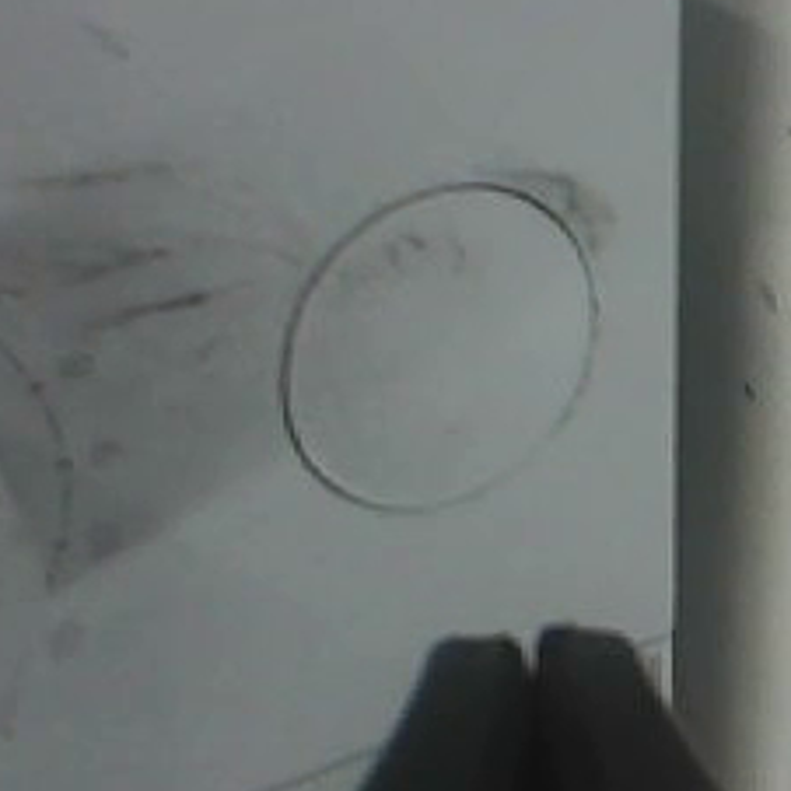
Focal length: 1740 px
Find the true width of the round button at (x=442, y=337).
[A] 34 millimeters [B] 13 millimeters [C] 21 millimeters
A
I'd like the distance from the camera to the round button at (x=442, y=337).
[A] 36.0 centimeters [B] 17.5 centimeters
B
